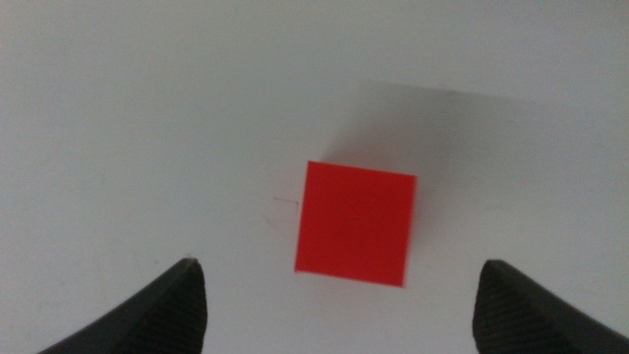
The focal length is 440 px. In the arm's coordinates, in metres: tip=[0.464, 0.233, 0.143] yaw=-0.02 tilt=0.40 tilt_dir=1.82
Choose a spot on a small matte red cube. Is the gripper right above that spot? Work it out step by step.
Small matte red cube: pixel (357, 209)
Going straight down, the gripper lands at: (350, 252)
Error right in the image ≈ 0.003 m
Error up in the image ≈ 0.019 m
Image right, in the arm's axes = (cos(yaw), sin(yaw)) = (cos(-0.02), sin(-0.02)) = (1.000, -0.020)
Image up, in the arm's axes = (-sin(yaw), cos(yaw)) = (0.020, 1.000)
Move = error right × image right + error up × image up = 0.003 × (1.000, -0.020) + 0.019 × (0.020, 1.000) = (0.003, 0.019) m
Goal = tip + move = (0.464, 0.233) + (0.003, 0.019) = (0.467, 0.252) m
Distance to move = √(0.003² + 0.019²) = 0.019 m
Lined up (within 0.02 m)? 0.019 < 0.02, so yes
